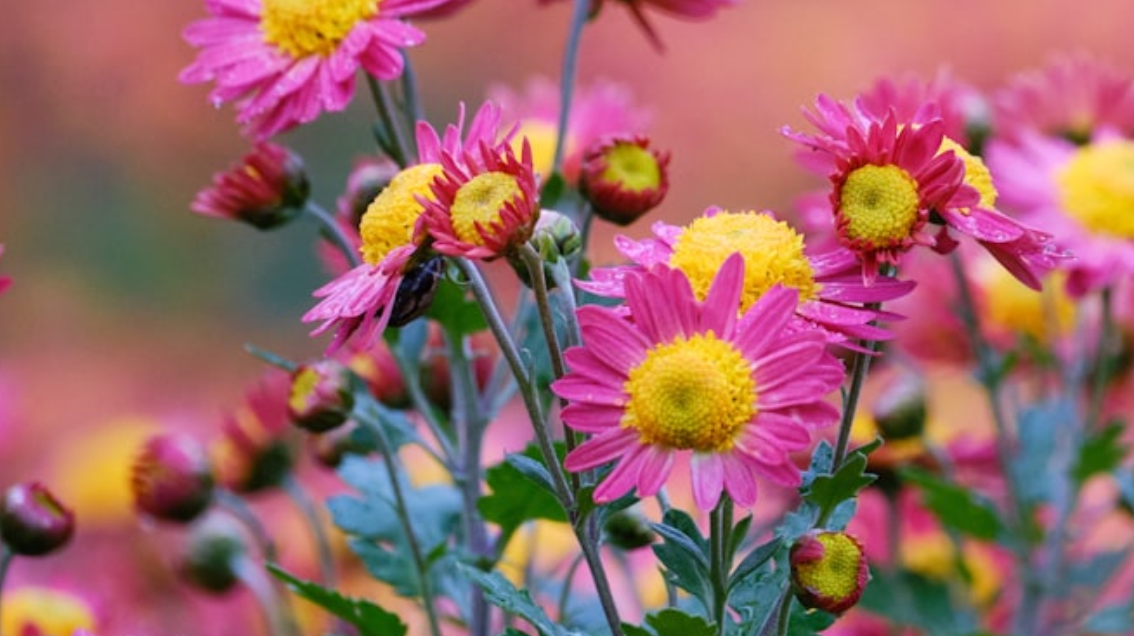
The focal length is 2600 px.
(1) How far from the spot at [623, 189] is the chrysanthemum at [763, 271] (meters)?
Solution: about 0.058 m
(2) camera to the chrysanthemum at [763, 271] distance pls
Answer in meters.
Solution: about 0.387 m
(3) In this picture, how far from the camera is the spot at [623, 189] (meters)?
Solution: about 0.438 m
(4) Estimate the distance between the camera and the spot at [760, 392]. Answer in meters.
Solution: about 0.371 m
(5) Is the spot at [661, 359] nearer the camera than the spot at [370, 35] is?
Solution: yes
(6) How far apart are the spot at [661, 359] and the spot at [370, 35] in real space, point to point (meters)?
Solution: about 0.106 m
